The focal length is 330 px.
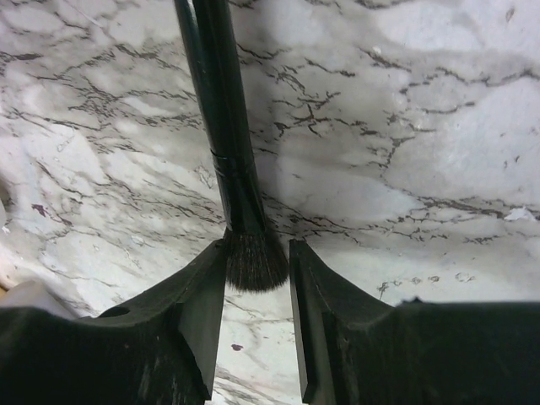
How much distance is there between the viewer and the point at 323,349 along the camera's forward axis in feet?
0.212

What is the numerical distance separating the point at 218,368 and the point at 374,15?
25.8 cm

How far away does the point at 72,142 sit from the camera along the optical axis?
15.3 centimetres

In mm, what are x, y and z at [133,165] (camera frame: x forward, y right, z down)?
(153, -64, -18)

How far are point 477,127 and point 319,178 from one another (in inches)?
2.22

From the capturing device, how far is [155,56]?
0.388 ft

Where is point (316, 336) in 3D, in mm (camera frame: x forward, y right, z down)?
(75, 10, 30)

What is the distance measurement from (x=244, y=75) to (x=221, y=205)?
6.2cm

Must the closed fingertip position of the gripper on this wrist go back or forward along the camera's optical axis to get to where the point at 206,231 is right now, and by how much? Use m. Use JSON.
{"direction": "forward", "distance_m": 0.019}

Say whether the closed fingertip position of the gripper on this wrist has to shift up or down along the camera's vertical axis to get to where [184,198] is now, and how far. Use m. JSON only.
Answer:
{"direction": "up", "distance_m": 0.022}

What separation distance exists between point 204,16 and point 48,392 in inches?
3.64

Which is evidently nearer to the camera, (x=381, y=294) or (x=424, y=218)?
(x=424, y=218)

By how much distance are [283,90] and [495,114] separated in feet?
0.224

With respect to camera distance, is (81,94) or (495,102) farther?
(81,94)

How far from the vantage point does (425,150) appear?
0.378 ft

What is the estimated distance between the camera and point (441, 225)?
132 millimetres

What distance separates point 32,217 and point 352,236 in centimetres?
18.7

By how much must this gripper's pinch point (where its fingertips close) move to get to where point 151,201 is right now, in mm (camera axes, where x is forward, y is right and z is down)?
(15, -54, -21)

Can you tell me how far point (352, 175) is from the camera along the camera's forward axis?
12.8 cm

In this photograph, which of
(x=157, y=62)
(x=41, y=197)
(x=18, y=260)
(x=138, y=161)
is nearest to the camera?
(x=157, y=62)

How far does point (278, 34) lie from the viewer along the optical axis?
0.341ft

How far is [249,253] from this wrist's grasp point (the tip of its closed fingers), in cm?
1.1

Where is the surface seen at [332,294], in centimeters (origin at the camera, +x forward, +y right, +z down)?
(8.5, 1.5, 2.3)

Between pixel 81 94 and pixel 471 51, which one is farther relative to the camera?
pixel 81 94

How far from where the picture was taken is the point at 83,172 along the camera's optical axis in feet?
0.534

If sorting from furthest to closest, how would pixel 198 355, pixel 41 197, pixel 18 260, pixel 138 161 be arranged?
pixel 18 260 → pixel 41 197 → pixel 138 161 → pixel 198 355

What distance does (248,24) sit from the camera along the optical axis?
0.105 meters
